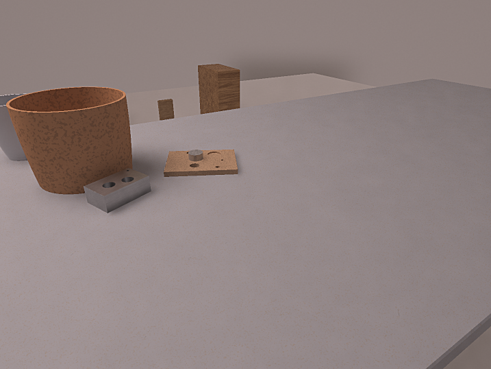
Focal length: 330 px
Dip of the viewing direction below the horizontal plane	28 deg
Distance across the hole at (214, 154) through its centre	2.7 cm
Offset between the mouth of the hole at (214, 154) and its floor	0.3 cm
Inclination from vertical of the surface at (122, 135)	3 deg
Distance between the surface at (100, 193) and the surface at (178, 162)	18.1 cm
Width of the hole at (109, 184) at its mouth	2.0 cm
